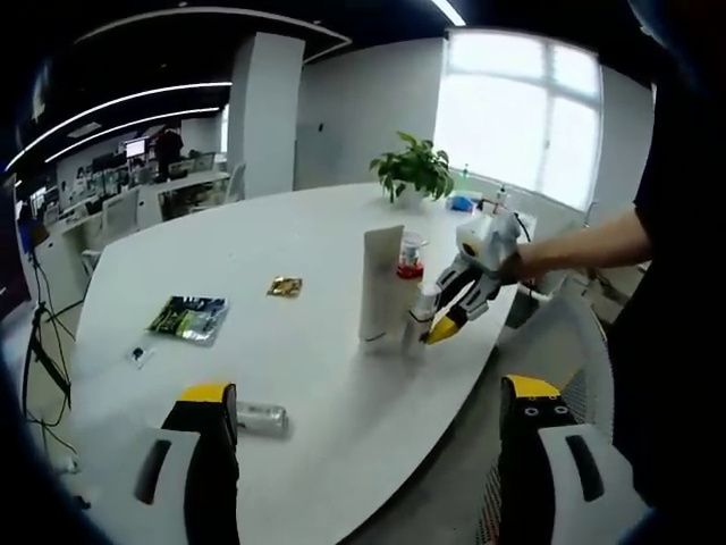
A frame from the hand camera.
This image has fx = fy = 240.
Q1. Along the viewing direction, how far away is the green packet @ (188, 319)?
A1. The camera sees the green packet @ (188, 319) at a depth of 0.34 metres.

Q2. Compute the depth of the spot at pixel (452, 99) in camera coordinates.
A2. The distance between the lens and the spot at pixel (452, 99) is 1.98 metres.

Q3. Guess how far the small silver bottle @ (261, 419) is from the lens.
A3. The small silver bottle @ (261, 419) lies at roughly 0.20 metres from the camera.

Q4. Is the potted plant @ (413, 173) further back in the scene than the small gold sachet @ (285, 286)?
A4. Yes

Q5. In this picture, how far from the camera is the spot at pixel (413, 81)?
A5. Seen from the camera, the spot at pixel (413, 81) lies at a depth of 2.10 metres.

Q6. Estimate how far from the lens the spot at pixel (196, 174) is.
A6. The distance from the camera to the spot at pixel (196, 174) is 2.39 metres.

